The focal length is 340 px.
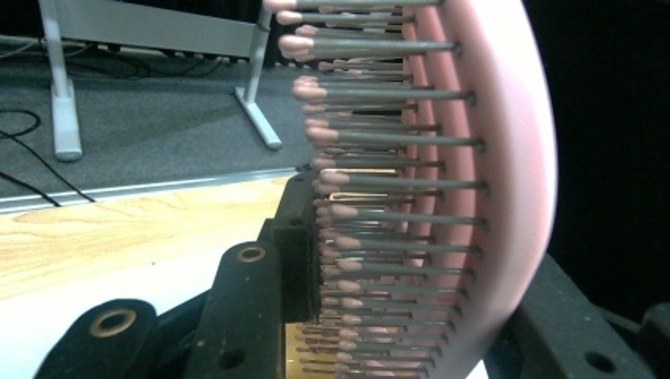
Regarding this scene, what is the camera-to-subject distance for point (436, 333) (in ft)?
0.240

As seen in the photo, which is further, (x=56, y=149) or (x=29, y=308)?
(x=56, y=149)

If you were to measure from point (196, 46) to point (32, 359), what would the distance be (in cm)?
150.7

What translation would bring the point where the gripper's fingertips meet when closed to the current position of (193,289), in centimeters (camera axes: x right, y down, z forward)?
(-11.8, 6.9, 14.8)

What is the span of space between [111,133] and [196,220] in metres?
1.192

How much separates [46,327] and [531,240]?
0.273 meters

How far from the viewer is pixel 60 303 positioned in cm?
22.4

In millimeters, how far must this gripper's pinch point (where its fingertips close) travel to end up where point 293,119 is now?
1733

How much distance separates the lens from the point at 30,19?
1.386 metres

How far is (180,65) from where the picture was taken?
1.823m

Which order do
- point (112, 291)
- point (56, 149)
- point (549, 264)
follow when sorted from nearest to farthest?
point (549, 264) → point (112, 291) → point (56, 149)

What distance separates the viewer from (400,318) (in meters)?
0.074

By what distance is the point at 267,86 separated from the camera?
77.77 inches

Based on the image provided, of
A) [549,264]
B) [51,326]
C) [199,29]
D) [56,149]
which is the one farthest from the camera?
[199,29]

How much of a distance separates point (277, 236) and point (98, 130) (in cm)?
148.0

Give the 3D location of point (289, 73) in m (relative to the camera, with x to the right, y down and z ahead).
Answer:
(-0.291, -0.756, 2.217)

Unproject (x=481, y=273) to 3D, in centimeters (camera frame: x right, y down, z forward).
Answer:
(2.6, 1.5, 6.2)

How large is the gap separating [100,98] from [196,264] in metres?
1.473

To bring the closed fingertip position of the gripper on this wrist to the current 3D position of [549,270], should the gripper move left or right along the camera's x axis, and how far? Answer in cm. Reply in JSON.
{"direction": "right", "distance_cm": 3.5}

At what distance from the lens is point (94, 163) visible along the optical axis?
3.741 feet

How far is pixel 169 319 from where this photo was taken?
0.064m

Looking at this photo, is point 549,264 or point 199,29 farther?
point 199,29

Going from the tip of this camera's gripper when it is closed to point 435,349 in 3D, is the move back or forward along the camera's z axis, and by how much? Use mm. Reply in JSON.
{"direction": "back", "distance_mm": 38}

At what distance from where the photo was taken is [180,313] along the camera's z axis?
6.6cm

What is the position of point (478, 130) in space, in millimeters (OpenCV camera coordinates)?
(22, -9, 54)

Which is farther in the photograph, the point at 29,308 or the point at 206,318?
the point at 29,308

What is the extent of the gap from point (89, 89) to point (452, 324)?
5.790ft
